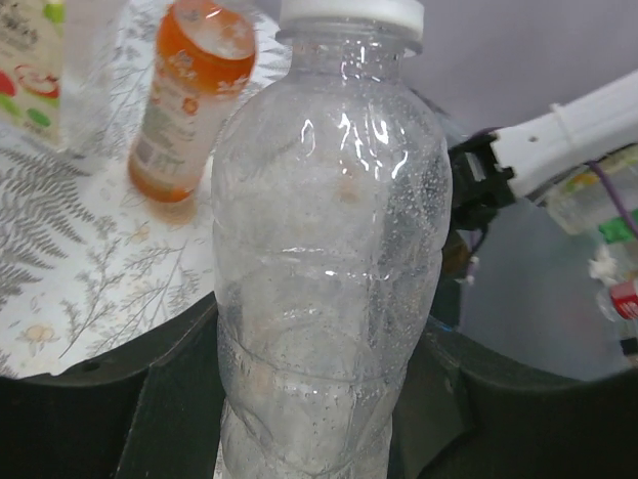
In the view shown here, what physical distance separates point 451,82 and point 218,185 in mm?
687

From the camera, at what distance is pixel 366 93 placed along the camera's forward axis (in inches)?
3.16

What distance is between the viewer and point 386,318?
3.39 inches

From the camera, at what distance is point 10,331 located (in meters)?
0.27

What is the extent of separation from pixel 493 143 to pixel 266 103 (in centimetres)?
40.2

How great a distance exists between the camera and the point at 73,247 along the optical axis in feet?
1.04

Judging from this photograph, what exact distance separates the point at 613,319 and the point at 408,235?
2.639 feet

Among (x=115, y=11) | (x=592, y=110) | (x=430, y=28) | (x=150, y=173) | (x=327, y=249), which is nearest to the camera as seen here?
(x=327, y=249)

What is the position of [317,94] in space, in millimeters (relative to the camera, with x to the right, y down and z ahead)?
(0, -29, 80)

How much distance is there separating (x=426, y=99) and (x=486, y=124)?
121 millimetres

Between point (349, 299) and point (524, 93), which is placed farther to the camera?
point (524, 93)

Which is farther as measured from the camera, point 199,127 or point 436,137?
point 199,127

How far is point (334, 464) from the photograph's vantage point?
9.1cm

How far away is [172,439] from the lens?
80 millimetres

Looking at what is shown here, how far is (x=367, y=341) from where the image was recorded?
8.5 centimetres

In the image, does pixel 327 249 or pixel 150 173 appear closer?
pixel 327 249

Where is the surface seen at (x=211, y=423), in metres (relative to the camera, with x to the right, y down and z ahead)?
(-0.030, 0.051, 0.110)

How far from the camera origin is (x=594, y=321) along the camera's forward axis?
681 mm

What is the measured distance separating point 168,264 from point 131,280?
3.4cm

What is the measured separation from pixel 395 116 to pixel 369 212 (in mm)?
21

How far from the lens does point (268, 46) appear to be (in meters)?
0.56

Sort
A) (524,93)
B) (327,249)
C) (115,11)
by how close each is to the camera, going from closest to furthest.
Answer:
(327,249) < (115,11) < (524,93)

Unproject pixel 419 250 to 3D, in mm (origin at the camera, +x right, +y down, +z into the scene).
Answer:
(21, 2, 86)
